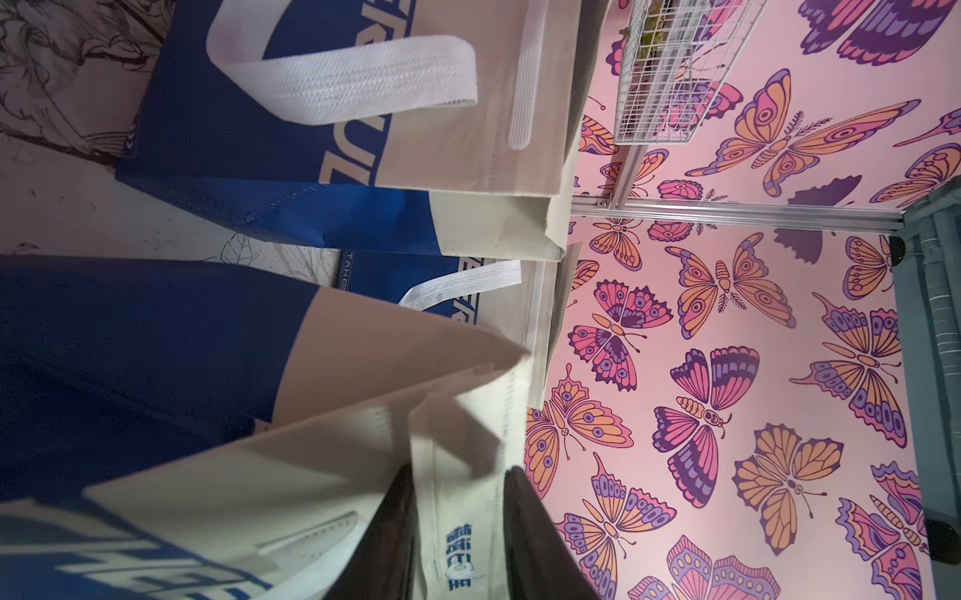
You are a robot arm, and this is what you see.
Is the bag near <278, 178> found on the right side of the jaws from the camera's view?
no
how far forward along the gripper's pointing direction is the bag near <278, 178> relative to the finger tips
12.0 centimeters more.
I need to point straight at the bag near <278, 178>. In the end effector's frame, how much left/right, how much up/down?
It's 9.6 centimeters to the left and 5.9 centimeters up.
